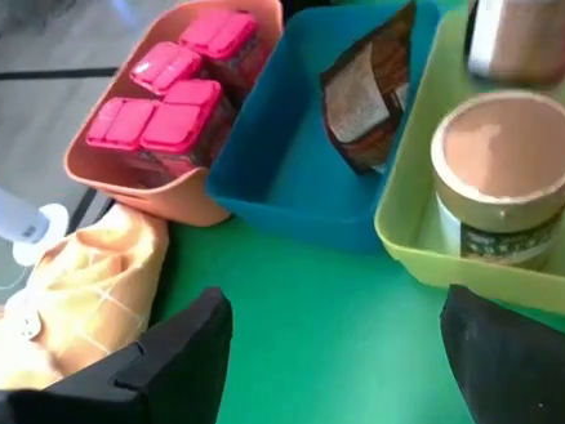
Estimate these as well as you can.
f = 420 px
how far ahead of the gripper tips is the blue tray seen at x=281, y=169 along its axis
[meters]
0.26 m
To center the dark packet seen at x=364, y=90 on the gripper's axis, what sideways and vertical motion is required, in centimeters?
right by 3 cm, up by 5 cm
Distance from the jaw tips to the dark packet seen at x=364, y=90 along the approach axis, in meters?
0.19 m
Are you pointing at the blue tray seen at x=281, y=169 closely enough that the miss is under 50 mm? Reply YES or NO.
YES
